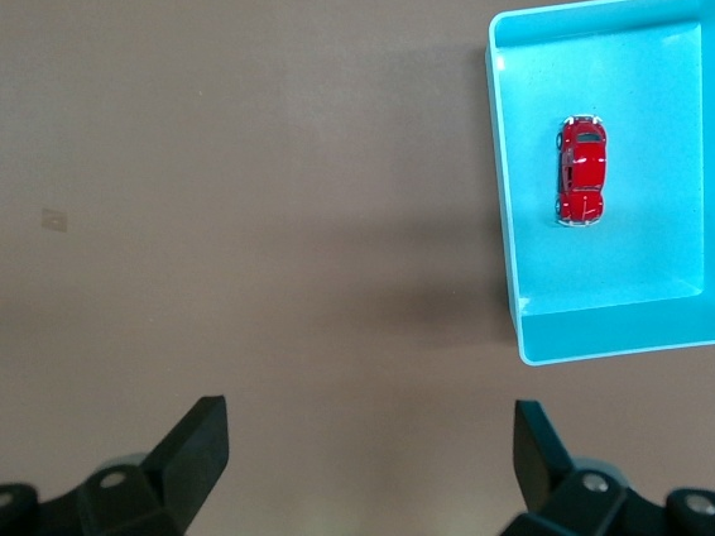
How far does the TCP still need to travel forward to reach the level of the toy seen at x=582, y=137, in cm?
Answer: 34.2 cm more.
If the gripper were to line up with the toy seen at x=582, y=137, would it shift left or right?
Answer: Going by the photo, right.
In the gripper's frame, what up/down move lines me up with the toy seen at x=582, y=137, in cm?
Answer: It's 11.9 cm up.
